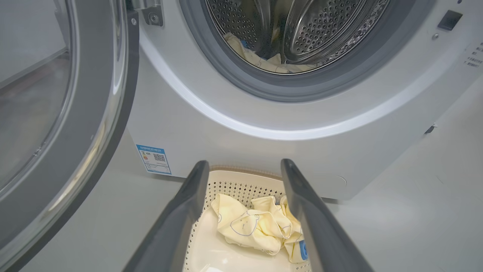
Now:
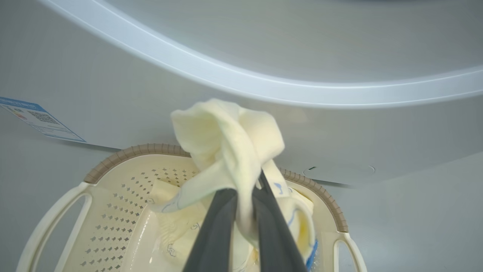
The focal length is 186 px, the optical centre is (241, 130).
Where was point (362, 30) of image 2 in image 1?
[294, 109]
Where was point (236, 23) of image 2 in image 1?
[252, 111]
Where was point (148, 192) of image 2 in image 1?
[210, 200]
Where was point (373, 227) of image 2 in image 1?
[372, 239]
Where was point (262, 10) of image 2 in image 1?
[260, 108]
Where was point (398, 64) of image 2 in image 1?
[312, 118]
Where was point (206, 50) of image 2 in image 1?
[243, 120]
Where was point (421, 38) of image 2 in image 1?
[315, 109]
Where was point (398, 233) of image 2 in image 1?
[397, 245]
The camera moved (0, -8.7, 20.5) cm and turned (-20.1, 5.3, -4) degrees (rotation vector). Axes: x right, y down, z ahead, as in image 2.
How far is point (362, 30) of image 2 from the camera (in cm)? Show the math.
In image 1: (294, 109)
Lens distortion: small
Without the rotation = (294, 109) rotated by (20.1, -5.3, 4) degrees = (284, 42)
Disparity in x = 284 - 362 = -78 px
Pixels from centre = 284 - 241 = 43 px
Depth = (focal length * move right - pixels from centre * move ahead) / disparity = (186 * 0 - 43 * 20.5) / (-78) = (0 - 881.5) / (-78) = -881.5 / (-78) = 11.3 cm
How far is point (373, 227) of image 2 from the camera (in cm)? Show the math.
In image 1: (372, 239)
Lens distortion: too large to triangulate
Depth: about 40.8 cm
